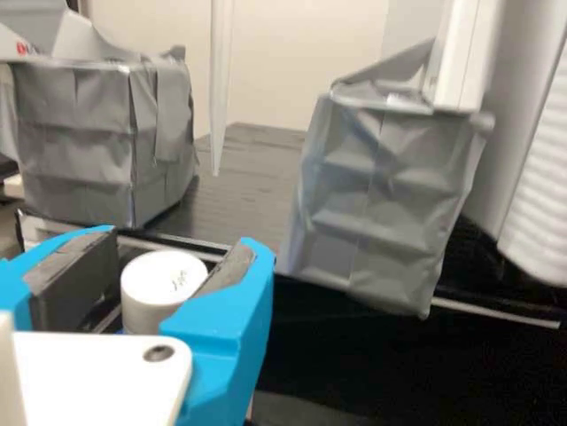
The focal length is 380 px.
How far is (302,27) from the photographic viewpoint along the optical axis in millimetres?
689

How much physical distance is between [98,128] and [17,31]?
0.07 metres

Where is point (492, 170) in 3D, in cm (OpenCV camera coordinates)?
(12.2, -2.5, 22.8)

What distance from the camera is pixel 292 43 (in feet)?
2.31

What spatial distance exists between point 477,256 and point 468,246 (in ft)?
0.13

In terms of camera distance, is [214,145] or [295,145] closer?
[214,145]

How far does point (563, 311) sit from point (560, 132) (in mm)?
128

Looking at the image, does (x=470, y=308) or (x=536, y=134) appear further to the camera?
(x=470, y=308)

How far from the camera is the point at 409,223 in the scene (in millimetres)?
209

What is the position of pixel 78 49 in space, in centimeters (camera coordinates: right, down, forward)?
(-14.9, -12.0, 28.5)

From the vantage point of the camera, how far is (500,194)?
0.22 m

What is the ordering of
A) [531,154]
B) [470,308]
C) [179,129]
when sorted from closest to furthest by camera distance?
[531,154] → [470,308] → [179,129]

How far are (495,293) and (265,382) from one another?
182 mm

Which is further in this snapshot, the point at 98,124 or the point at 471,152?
the point at 98,124

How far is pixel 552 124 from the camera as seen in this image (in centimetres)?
18.1

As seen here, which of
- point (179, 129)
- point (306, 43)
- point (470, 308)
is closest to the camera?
point (470, 308)

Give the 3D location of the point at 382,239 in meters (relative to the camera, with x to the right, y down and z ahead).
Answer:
(0.056, 0.014, 0.217)

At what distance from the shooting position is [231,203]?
35.8 centimetres

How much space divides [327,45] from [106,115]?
1.737 ft

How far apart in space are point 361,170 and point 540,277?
9.9 cm

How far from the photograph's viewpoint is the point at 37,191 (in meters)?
0.28

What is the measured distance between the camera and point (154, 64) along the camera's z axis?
11.13 inches

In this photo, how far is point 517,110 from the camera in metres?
0.21
